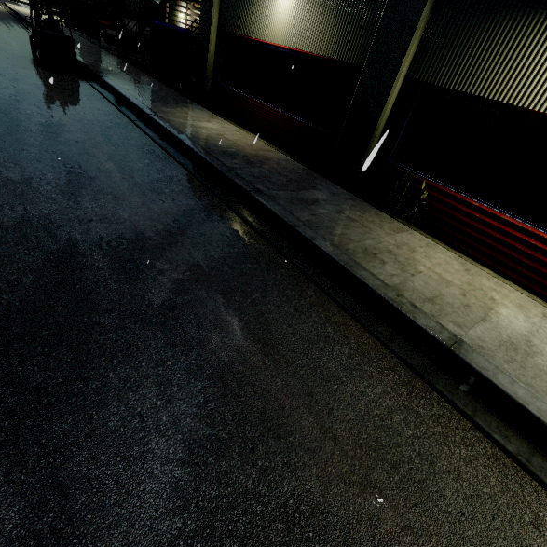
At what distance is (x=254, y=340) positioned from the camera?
3.03 meters

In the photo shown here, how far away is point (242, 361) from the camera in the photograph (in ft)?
9.15

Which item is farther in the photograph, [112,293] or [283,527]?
[112,293]

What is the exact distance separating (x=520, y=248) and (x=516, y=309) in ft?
5.08

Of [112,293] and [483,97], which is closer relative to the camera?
[112,293]

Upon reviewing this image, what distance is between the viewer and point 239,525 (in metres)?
1.81

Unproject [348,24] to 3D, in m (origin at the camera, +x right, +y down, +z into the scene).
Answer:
(1.75, -5.81, 6.98)

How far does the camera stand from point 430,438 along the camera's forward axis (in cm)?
261

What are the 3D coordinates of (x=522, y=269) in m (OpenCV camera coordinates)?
(4.52, -0.06, 5.33)

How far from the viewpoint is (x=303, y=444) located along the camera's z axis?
2.30 m

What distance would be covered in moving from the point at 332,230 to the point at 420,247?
178 cm

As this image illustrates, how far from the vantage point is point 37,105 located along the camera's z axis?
7.40m

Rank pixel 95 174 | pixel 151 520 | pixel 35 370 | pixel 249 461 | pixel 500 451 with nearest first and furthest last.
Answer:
1. pixel 151 520
2. pixel 249 461
3. pixel 35 370
4. pixel 500 451
5. pixel 95 174

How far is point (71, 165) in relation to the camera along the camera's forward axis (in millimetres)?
5214

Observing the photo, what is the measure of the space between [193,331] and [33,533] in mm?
1640

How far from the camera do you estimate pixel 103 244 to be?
3.68m

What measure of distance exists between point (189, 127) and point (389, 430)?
8.64 metres

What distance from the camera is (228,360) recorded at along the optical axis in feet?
9.06

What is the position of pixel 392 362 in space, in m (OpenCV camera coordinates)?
(1.32, 0.98, 3.26)

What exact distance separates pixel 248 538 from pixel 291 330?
1812mm

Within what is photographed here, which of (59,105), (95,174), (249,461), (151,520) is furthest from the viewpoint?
(59,105)

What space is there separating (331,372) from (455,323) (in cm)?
190
